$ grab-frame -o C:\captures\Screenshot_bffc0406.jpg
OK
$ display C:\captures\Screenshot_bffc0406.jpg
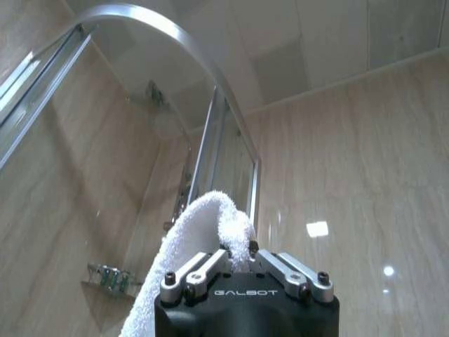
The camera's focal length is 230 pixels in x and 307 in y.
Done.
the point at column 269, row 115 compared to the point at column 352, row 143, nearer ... the point at column 352, row 143
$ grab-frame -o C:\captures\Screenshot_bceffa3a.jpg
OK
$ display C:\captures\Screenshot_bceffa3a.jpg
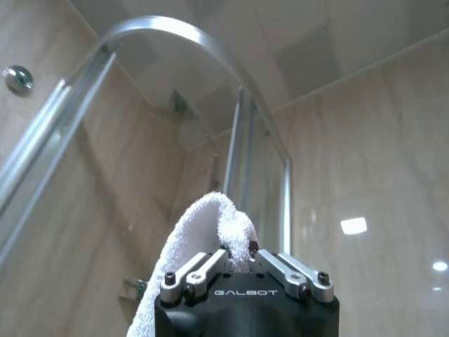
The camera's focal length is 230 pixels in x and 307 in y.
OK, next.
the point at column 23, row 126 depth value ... 0.99 m
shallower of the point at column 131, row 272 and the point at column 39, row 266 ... the point at column 39, row 266
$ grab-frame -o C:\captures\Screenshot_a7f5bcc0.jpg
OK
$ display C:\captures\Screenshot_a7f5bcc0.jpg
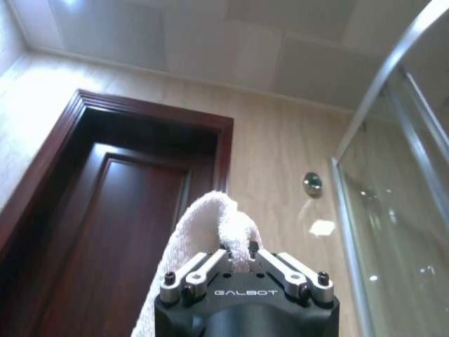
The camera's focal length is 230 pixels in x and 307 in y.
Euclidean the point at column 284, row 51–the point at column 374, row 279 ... 0.88 m
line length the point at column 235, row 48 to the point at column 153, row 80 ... 0.48 m
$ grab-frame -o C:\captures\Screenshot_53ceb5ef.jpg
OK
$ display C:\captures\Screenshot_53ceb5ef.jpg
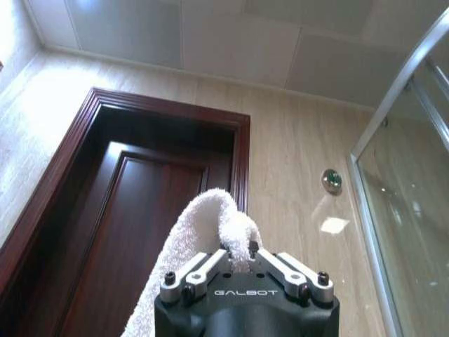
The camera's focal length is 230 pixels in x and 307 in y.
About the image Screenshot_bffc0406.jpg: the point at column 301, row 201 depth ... 1.07 m
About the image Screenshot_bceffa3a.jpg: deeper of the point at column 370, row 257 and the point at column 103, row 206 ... the point at column 103, row 206
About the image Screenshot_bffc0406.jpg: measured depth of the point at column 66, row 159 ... 1.18 m
